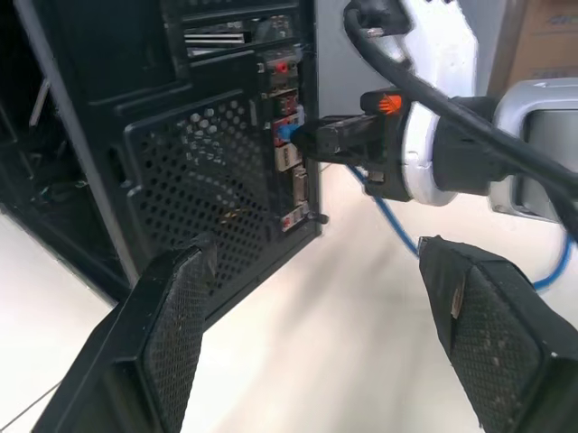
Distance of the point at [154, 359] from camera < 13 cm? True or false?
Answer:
true
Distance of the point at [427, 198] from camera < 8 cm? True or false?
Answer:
false
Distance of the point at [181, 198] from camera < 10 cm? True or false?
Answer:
false
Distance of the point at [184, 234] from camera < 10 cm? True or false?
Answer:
false
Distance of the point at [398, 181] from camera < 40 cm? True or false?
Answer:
true
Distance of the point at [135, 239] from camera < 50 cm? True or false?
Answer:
true
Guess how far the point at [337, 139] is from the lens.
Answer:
about 20.4 cm
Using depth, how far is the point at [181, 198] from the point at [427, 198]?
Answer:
about 14.6 cm
